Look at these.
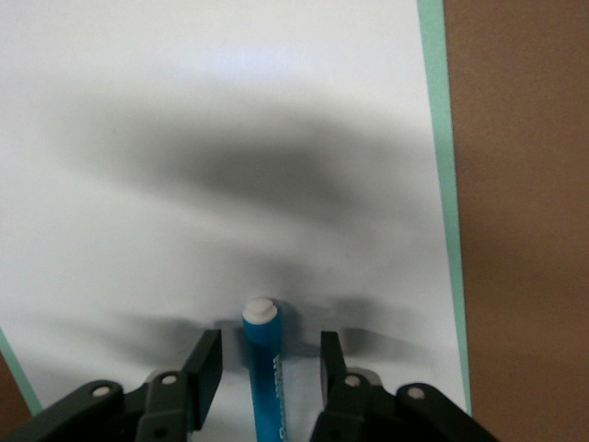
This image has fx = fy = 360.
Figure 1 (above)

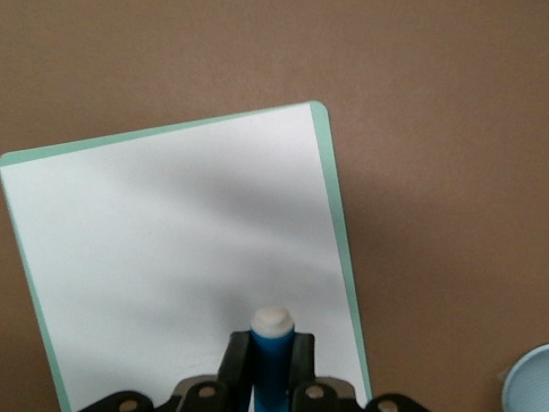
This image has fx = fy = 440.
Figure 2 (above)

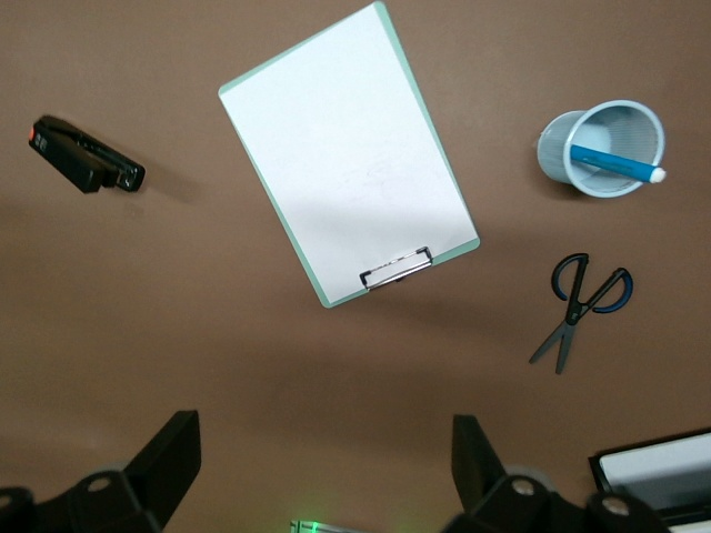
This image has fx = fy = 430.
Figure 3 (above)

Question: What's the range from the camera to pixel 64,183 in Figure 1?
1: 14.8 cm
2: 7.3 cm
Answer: 1

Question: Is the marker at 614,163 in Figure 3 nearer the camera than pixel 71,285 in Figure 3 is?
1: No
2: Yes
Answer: 2

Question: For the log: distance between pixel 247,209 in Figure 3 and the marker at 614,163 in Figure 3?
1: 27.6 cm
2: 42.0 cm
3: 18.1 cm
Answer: 2

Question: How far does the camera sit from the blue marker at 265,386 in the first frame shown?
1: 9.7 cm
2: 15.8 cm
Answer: 2

